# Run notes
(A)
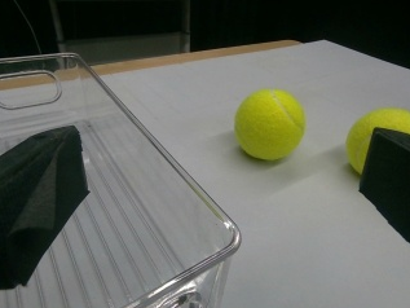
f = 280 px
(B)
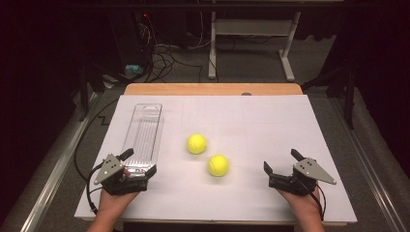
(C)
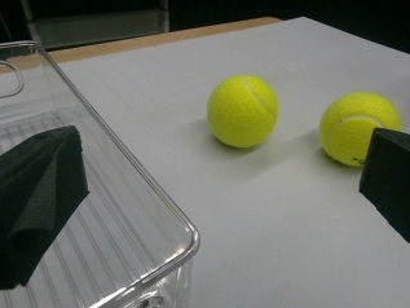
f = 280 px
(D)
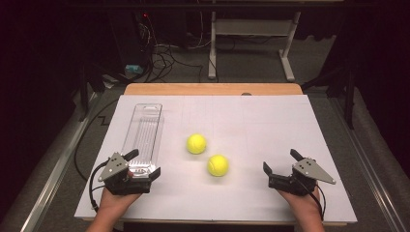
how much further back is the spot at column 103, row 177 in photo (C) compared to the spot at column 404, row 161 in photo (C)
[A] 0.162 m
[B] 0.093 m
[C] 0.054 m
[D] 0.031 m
[A] 0.162 m
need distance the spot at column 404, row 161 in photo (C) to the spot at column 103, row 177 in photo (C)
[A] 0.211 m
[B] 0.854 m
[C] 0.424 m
[A] 0.211 m
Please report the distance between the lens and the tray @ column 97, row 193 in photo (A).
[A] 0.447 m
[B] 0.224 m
[B] 0.224 m
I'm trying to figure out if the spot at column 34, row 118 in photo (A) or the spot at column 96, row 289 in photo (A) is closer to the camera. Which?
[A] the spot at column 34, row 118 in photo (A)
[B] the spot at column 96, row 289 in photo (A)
[B] the spot at column 96, row 289 in photo (A)
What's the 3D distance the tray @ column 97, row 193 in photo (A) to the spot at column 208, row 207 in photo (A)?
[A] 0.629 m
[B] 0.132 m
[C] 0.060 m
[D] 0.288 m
[B] 0.132 m
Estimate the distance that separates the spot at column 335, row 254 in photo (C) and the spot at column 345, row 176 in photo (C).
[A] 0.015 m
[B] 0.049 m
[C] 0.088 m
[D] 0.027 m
[C] 0.088 m
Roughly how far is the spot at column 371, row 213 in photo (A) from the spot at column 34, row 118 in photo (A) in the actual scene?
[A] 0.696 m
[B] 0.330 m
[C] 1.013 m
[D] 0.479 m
[B] 0.330 m
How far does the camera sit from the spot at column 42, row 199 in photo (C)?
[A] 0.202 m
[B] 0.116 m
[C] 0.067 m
[C] 0.067 m
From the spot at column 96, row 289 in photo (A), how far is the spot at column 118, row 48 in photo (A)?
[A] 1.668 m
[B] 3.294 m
[A] 1.668 m
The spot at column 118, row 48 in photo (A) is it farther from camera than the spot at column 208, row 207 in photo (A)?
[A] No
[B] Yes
[B] Yes
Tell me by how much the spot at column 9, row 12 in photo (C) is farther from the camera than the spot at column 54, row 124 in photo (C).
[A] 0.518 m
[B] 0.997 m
[B] 0.997 m
